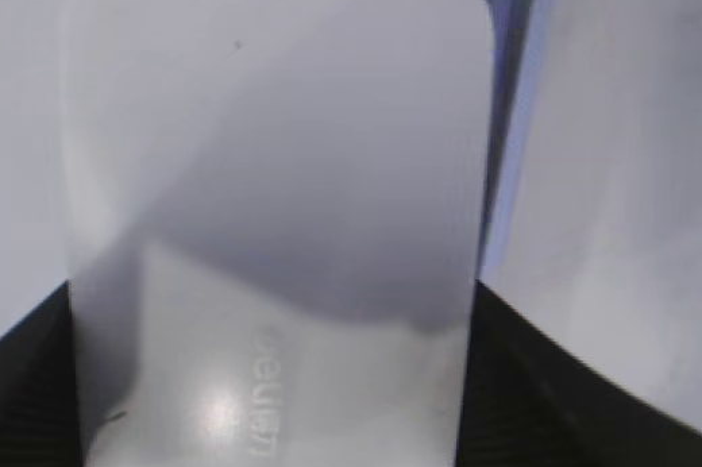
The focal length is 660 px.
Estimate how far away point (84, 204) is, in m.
0.095
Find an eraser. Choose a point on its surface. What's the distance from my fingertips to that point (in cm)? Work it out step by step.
Where the fingertips would meet: at (267, 315), depth ≈ 12.1 cm
Eraser: at (270, 188), depth ≈ 9.4 cm
Ahead = object depth - fingertip depth = 9.4 - 12.1 = -2.7 cm
Right of the fingertips ≈ 0.1 cm
Down from the fingertips ≈ -2.4 cm
Total distance = √(ahead² + right² + down²) = √((-2.7)² + 0.1² + (-2.4)²) = 3.6 cm
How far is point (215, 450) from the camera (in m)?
0.105
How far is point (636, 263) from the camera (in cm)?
18.1
